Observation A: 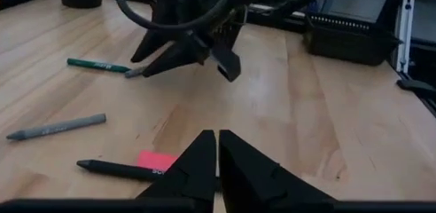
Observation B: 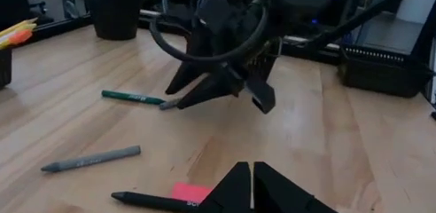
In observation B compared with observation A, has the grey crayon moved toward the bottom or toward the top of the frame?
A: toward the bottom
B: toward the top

A

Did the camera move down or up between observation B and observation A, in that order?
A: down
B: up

A

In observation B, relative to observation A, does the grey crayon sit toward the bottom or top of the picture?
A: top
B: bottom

B

